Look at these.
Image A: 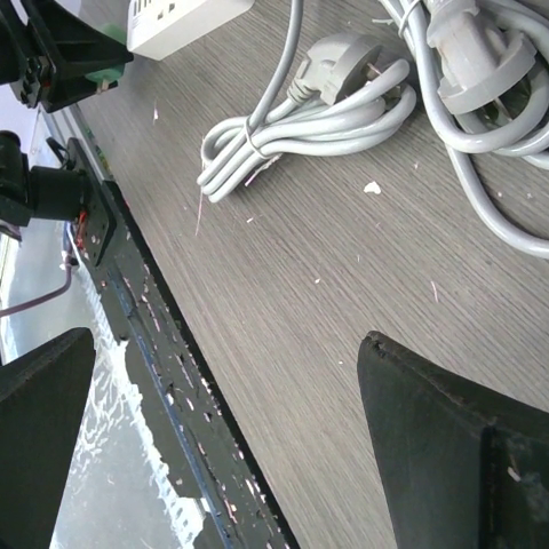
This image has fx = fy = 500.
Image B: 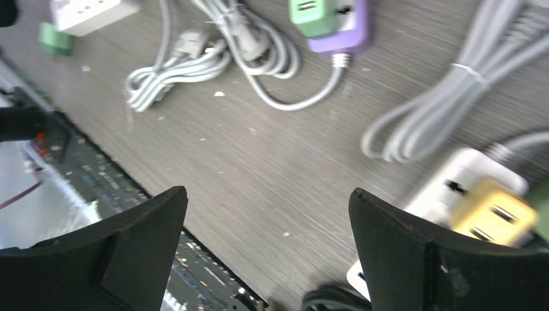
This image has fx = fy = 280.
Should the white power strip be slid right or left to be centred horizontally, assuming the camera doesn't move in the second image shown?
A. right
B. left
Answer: A. right
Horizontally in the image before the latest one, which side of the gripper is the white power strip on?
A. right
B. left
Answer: B. left
